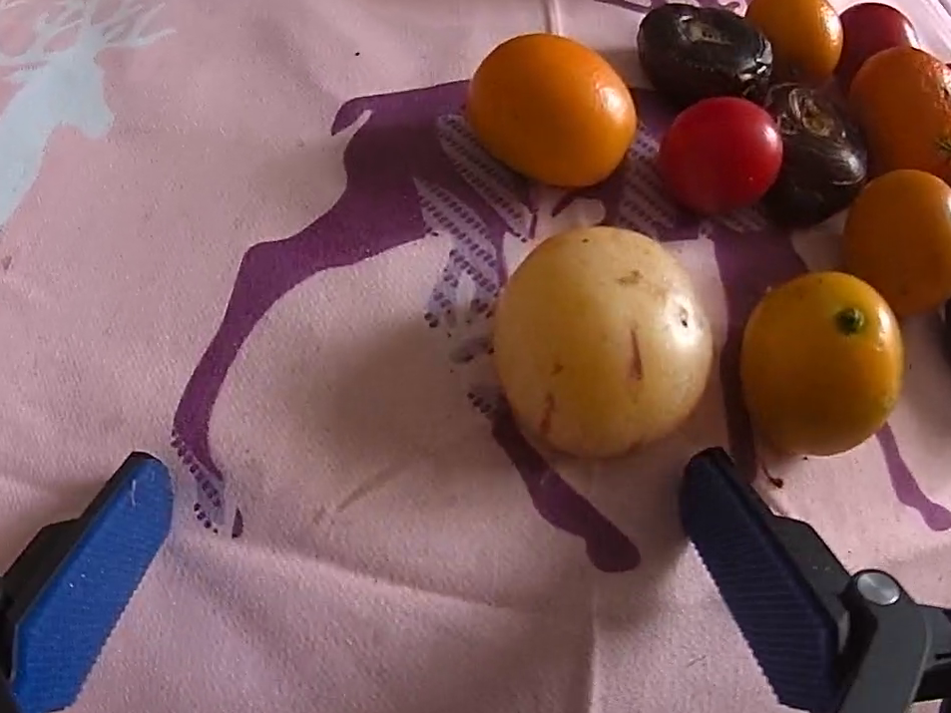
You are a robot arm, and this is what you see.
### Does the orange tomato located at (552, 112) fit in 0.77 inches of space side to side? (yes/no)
No.

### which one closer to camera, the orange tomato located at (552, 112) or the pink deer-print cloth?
The orange tomato.

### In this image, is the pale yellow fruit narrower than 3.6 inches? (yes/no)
Yes.

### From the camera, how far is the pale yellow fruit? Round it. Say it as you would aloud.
Four inches.

